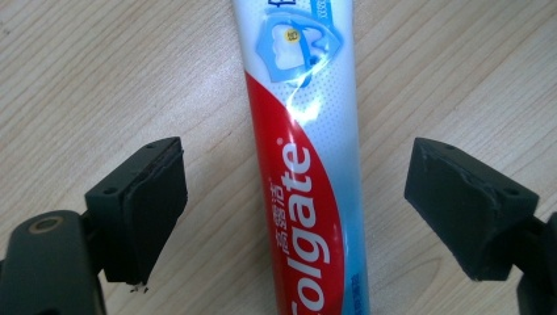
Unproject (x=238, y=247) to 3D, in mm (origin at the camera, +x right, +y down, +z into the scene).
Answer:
(-19, 42, 135)

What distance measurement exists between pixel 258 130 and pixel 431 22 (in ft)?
0.315

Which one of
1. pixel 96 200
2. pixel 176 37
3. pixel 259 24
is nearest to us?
pixel 96 200

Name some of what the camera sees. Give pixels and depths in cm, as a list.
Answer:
- toothpaste tube (305, 171): 10.0 cm

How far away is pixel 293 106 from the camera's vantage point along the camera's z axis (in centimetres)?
10.1

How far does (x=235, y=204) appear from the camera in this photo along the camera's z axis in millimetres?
133

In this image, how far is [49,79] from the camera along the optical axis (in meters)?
0.123

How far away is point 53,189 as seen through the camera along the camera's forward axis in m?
0.127

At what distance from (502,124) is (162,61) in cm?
16.1

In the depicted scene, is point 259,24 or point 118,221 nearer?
point 118,221

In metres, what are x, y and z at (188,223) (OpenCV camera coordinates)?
(-0.042, 0.031, 0.133)

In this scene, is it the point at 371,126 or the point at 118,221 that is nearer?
the point at 118,221

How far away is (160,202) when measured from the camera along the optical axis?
3.22 inches

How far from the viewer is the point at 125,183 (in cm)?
7.0

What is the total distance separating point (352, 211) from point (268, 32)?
0.237 ft

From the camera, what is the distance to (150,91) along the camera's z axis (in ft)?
0.413

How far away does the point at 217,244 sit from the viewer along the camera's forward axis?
13.4cm

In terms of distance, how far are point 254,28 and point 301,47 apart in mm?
19
